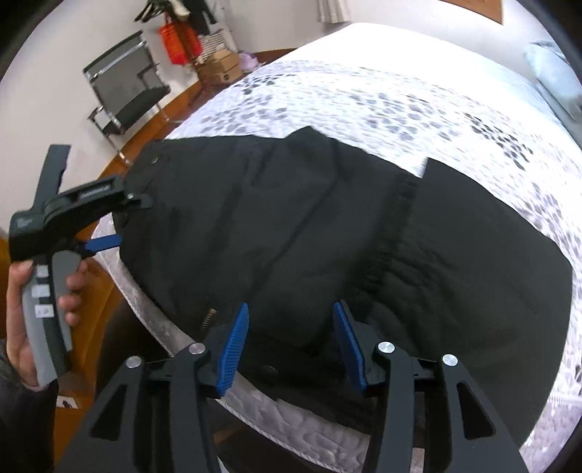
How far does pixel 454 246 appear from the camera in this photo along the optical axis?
0.134 m

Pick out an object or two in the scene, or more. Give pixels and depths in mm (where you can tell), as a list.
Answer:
- pants (327, 237): 173 mm
- black chair (124, 91)
- red bag (176, 41)

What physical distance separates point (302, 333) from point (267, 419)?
0.100 m

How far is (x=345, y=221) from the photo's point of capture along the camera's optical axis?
175mm

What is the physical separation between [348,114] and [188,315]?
1.207 feet

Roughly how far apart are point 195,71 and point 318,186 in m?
2.098

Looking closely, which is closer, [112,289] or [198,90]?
[112,289]

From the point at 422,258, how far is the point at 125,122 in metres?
1.623

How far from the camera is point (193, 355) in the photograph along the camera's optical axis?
0.069m

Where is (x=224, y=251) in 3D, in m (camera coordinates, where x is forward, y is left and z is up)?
(0.191, 0.058, -0.003)

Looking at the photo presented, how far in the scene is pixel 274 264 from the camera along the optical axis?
0.174 metres

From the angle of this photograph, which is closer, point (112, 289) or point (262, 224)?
point (262, 224)

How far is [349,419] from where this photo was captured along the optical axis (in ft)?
0.413

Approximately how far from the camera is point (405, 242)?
0.139 meters

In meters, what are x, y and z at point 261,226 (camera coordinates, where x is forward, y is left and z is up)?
(0.191, 0.025, 0.018)

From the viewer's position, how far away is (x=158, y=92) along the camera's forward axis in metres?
1.052

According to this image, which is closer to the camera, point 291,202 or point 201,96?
point 291,202

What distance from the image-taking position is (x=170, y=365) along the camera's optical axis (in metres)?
0.067
